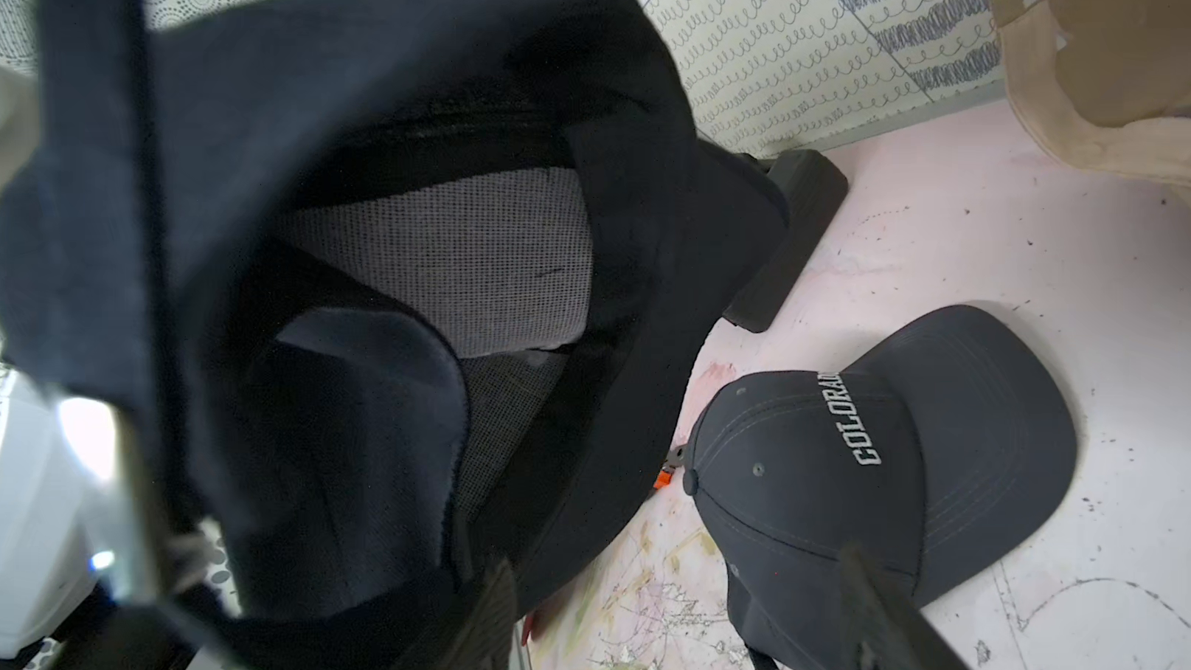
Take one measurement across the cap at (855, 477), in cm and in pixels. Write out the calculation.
True span ~ 21.7 cm
Opposite edges: (729, 575), (1025, 346)
Apparent span = sqrt((1025 - 729)**2 + (575 - 346)**2) = 374 px
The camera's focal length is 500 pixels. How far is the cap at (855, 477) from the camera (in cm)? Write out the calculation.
Distance = focal length * true span / apparent span = 500 * 21.7 / 374 = 29.0 cm
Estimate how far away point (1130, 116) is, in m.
0.272
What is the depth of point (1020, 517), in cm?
26.3
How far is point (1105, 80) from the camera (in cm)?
27.9
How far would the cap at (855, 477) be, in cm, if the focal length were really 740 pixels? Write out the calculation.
Distance = focal length * true span / apparent span = 740 * 21.7 / 374 = 42.9 cm
